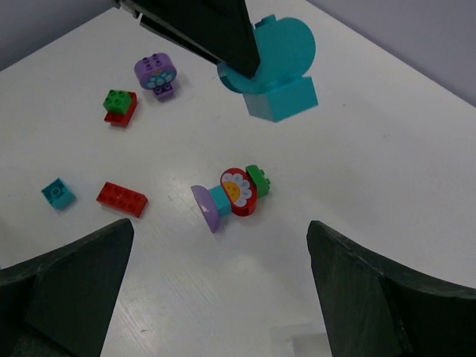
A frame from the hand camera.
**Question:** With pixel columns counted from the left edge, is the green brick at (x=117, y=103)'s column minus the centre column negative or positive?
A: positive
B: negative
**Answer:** B

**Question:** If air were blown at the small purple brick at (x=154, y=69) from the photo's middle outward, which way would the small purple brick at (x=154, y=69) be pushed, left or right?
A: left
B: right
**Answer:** A

